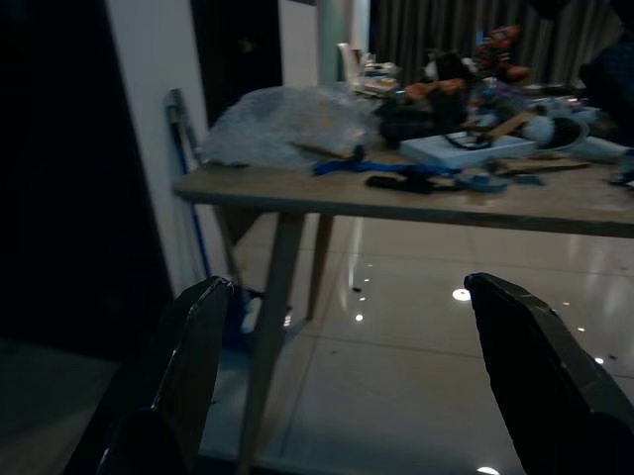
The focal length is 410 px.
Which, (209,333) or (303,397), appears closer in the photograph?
(209,333)

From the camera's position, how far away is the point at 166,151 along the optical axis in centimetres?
101.7

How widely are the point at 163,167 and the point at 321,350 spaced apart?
69.1 centimetres

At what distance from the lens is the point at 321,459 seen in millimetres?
921

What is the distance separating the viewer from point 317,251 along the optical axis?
1194mm

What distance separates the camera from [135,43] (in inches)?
33.90

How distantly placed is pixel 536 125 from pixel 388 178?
29.4cm

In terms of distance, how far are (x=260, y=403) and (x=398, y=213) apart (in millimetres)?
500

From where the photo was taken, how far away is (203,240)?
1148 mm

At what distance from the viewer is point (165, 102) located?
1.00 m

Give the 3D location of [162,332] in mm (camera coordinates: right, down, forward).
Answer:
(-31, 19, 77)

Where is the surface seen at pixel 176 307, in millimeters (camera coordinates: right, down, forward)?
(-32, 15, 86)

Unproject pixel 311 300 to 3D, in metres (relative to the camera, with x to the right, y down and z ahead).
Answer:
(-0.041, 0.209, 1.307)

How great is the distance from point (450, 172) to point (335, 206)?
16.6 cm

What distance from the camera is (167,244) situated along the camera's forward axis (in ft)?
3.36

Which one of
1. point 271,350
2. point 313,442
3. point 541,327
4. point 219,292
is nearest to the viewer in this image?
point 541,327

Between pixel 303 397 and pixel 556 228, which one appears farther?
pixel 303 397

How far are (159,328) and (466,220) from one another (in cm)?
40.7

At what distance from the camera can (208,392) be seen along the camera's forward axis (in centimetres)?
9.1

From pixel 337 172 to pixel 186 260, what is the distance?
71.0 cm

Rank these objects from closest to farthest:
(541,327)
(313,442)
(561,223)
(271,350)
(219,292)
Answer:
(541,327)
(219,292)
(561,223)
(271,350)
(313,442)

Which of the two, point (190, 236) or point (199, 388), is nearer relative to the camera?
point (199, 388)

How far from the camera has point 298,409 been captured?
1.05m
